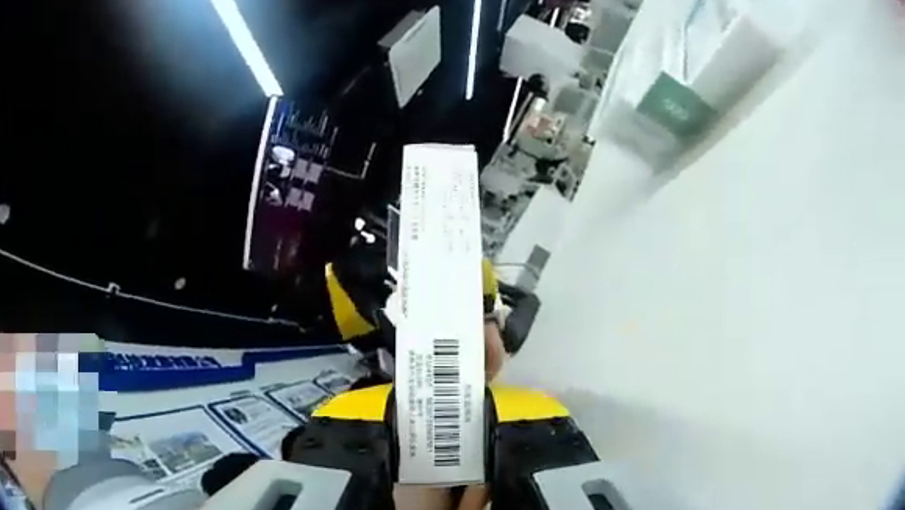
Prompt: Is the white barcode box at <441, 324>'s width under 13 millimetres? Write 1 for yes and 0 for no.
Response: 0

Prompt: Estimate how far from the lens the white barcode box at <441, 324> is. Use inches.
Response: 4.2 inches

